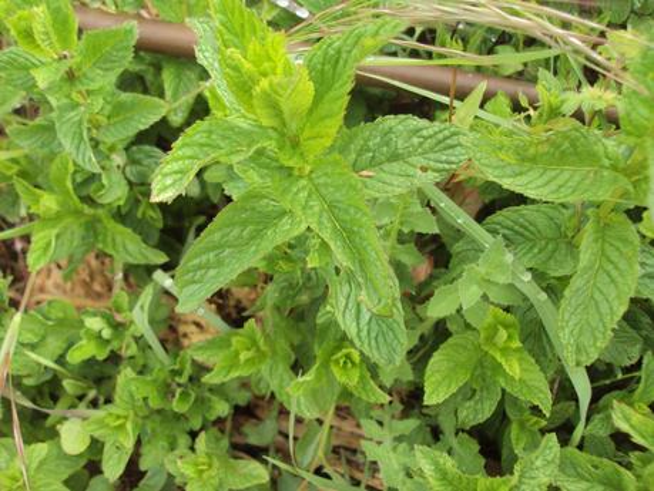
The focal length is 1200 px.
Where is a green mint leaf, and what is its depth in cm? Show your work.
Position in the image: (552, 164)
Edges: (469, 152), (627, 180)
Size in pixels = √((627 − 469)² + (180 − 152)²) = 160 px
True size ≈ 5.8 cm
Depth = focal length × true size ÷ size in pixels = 1200 × 5.8 ÷ 160 = 43.5 cm
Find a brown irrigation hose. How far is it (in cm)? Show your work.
Position in the image: (405, 74)
Edges: (80, 19), (614, 113)
Size in pixels = √((614 − 80)² + (113 − 19)²) = 542 px
True size ≈ 27.4 cm
Depth = focal length × true size ÷ size in pixels = 1200 × 27.4 ÷ 542 = 60.7 cm
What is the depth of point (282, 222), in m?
0.458
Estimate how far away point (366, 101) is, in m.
0.616
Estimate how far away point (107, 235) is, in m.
0.592
